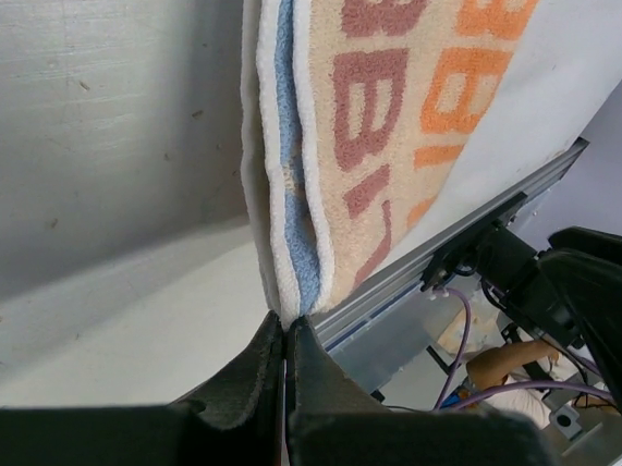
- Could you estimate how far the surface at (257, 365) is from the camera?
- 4 in
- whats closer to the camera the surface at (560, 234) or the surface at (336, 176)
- The surface at (336, 176)
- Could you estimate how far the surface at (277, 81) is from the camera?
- 4 in
